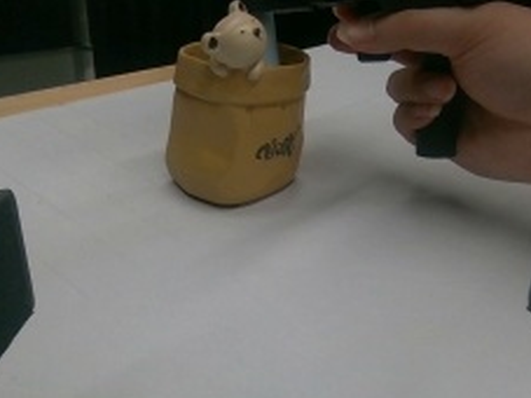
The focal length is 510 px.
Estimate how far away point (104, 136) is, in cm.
36.8
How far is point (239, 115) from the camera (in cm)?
26.5
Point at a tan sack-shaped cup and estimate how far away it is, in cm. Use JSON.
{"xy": [235, 129], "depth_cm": 26.8}
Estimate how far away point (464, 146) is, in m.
0.281
